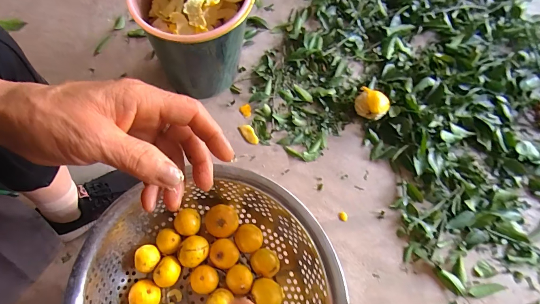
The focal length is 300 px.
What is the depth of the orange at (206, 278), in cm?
57.3
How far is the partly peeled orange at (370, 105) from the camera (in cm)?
68.8
